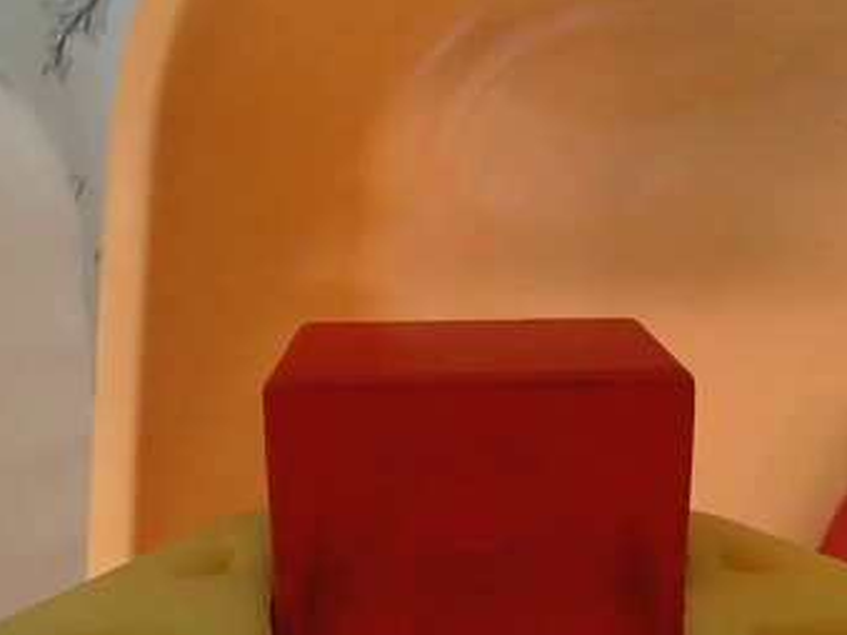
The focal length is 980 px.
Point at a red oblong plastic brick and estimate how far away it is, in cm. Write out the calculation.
Position in the image: (480, 481)
Endpoints: (276, 557), (683, 557)
Size in the image = 683 - 276 = 407 px
Physical size ≈ 2.9 cm
Depth = focal length * physical size / size in the image = 980 * 2.9 / 407 = 7.0 cm
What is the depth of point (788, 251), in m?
0.150
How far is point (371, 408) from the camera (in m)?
0.068
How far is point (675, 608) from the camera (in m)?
0.070
